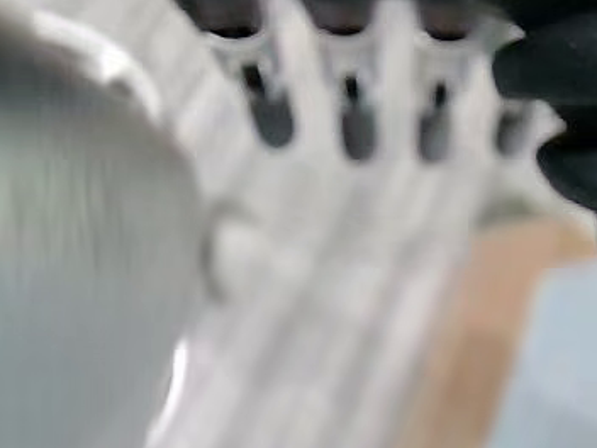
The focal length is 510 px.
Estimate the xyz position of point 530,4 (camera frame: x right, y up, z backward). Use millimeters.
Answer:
(27, 26, -59)

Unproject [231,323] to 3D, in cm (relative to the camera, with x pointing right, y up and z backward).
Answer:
(-7.0, -10.8, -56.6)

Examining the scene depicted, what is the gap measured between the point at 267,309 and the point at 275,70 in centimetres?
46.2

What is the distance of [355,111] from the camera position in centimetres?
15.1

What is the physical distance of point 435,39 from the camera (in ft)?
0.389

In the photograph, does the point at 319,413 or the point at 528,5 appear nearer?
the point at 528,5

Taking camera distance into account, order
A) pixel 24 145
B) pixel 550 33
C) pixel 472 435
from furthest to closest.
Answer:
pixel 472 435 → pixel 24 145 → pixel 550 33

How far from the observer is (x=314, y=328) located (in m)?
0.592

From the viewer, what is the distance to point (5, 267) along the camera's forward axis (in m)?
0.111

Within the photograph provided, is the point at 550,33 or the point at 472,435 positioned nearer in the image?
the point at 550,33

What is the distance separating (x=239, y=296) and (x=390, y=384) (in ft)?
0.700

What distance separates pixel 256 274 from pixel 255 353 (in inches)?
3.44

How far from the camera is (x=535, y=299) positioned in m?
0.532

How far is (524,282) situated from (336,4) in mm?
541

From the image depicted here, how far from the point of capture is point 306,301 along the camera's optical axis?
59.4cm

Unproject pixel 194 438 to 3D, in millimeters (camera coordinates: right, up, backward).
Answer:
(-105, -221, -539)

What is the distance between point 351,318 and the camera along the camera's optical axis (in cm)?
60.7

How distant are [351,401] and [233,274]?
7.99 inches

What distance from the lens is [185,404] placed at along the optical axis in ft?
1.778

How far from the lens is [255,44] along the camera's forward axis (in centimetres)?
12.2

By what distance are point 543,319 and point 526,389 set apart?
0.077 metres

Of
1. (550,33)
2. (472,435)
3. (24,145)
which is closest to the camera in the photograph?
(550,33)
